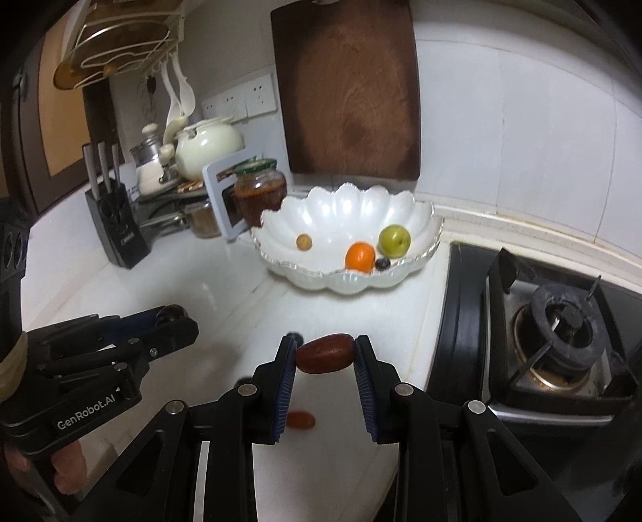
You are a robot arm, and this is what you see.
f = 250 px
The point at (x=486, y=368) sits 19.4 cm from the camera.
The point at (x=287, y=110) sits 40.8 cm from the camera.
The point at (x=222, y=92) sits 45.3 cm from the camera.
